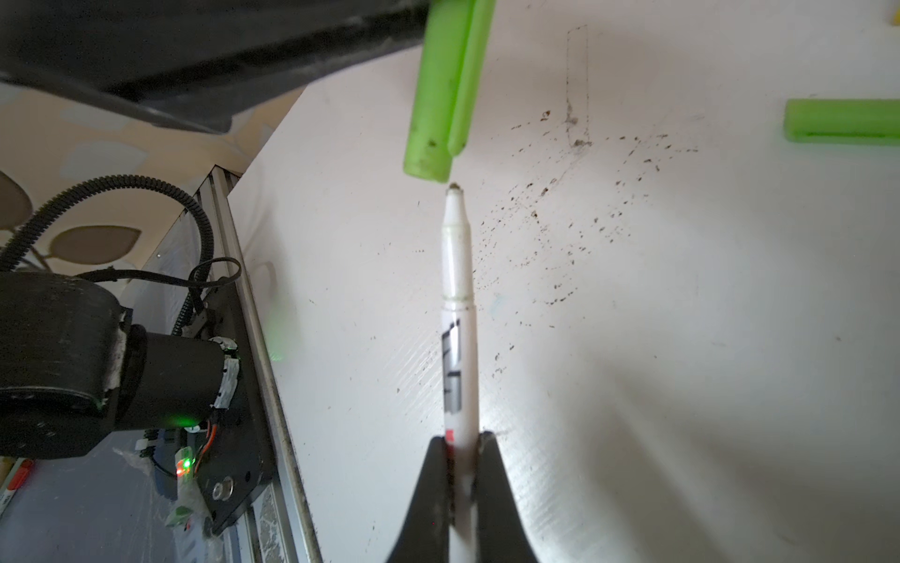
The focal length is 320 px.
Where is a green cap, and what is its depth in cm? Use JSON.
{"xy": [454, 45], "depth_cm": 6.6}
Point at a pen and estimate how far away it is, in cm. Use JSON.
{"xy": [457, 313], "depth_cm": 8.3}
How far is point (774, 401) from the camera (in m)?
0.111
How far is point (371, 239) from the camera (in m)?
0.241
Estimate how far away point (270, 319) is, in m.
0.277
